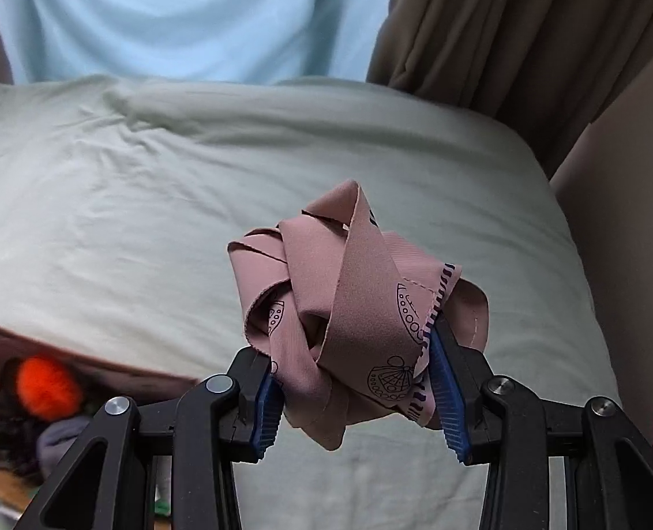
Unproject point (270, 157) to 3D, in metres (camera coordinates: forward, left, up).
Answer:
(0.528, 0.089, 0.164)

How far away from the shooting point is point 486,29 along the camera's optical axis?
54.1 centimetres

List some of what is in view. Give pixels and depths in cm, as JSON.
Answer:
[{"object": "pale green bedsheet", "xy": [102, 220], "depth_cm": 43.2}, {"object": "bundled pink cloth", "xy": [356, 302], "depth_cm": 8.4}]

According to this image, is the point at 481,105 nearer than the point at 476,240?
No

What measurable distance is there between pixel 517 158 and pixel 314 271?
638 millimetres

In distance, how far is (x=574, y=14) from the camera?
0.468m

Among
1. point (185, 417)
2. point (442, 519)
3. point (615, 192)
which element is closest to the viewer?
point (185, 417)

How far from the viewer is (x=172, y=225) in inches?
17.56

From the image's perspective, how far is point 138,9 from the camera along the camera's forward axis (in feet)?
2.071

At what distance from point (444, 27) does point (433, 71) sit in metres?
0.096

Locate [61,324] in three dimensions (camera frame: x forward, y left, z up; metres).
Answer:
(0.348, 0.331, -0.082)

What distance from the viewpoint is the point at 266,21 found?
70.5 cm

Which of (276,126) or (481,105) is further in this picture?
(481,105)

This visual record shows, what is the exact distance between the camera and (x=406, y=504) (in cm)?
30.7

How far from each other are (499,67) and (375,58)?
27.8 centimetres

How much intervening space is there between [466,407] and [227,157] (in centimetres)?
52.5

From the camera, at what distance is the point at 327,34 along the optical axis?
2.443 feet

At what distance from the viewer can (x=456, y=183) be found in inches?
21.58
